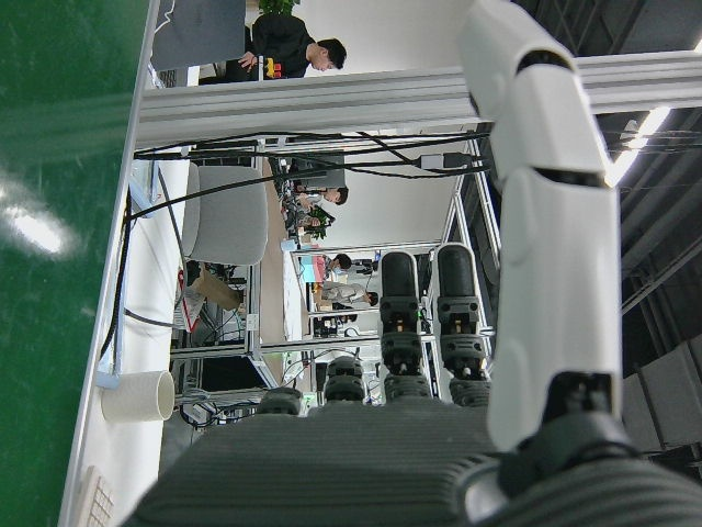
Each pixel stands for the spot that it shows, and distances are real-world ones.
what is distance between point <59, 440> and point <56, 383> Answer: 0.027 m.
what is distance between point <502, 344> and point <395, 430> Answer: 0.029 m.
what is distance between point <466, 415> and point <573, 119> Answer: 0.065 m.
